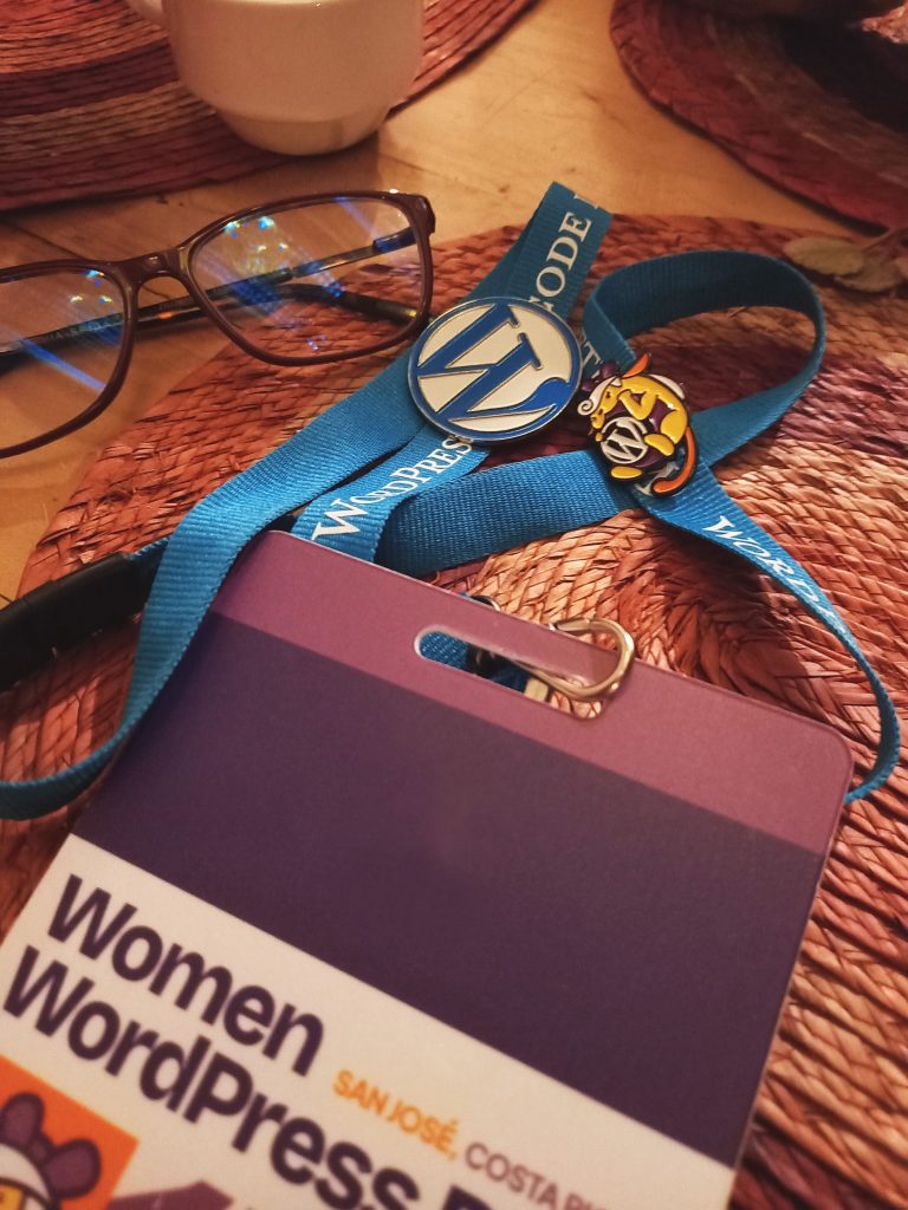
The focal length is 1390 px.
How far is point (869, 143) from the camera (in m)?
0.309
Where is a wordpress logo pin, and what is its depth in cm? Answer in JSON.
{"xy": [494, 369], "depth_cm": 27.0}
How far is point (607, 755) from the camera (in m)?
0.207
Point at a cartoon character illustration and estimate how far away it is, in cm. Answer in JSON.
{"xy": [642, 427], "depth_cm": 25.9}
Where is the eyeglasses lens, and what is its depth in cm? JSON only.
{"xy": [316, 278], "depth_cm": 28.7}
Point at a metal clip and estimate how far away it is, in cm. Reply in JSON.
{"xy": [555, 678], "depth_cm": 21.3}
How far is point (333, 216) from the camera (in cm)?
29.4
